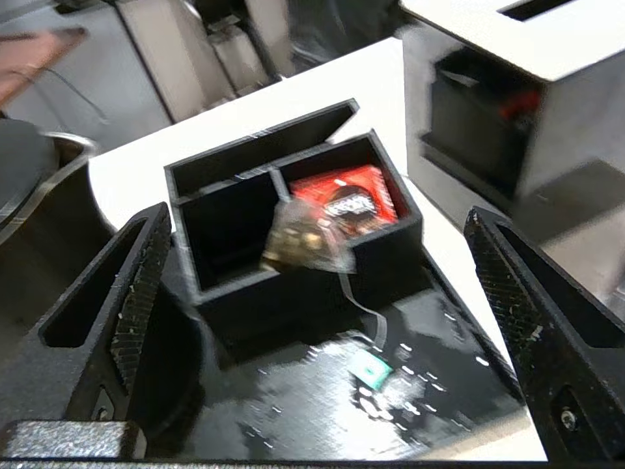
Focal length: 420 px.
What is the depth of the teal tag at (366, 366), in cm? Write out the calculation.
Real size ≈ 2.4 cm
Endpoints: (352, 357), (384, 379)
Size in pixels = √((384 - 352)² + (379 - 357)²) = 39 px
Depth = focal length · real size / size in pixels = 420 · 2.4 / 39 = 25.8 cm
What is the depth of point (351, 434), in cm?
25.5
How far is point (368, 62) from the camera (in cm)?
52.9
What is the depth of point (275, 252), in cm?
26.6
